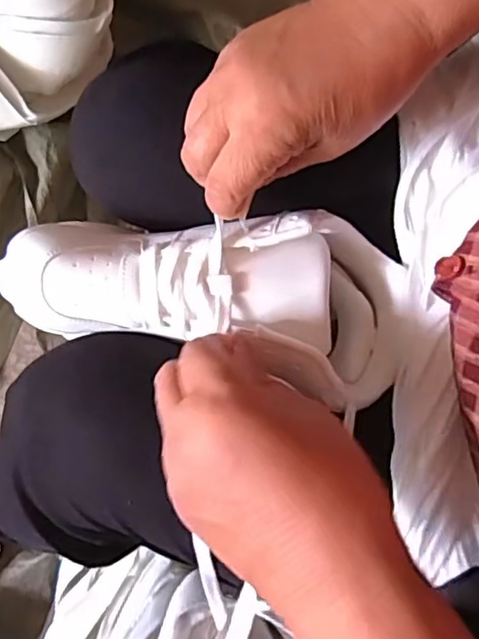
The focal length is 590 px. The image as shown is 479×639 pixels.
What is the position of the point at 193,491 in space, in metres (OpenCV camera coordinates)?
(-0.022, 0.068, 0.267)

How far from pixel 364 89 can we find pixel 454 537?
218mm

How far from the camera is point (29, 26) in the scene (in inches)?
23.12

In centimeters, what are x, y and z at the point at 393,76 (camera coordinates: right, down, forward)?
(6.9, -11.2, 27.0)

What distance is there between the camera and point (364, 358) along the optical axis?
37.5 centimetres

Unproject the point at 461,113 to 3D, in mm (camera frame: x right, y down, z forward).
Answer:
(123, -120, 347)

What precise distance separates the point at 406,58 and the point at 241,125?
3.11 inches

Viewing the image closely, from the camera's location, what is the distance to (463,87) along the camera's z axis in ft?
1.159

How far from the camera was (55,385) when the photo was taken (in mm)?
340

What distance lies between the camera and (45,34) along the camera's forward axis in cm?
59.5

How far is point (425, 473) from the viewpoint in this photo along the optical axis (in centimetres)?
33.1

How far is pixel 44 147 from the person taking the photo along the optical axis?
725 millimetres

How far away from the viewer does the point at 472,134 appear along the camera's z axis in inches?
13.68

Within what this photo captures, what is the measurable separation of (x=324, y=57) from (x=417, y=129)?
115 millimetres

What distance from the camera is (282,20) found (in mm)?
270

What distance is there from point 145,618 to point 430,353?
0.966ft
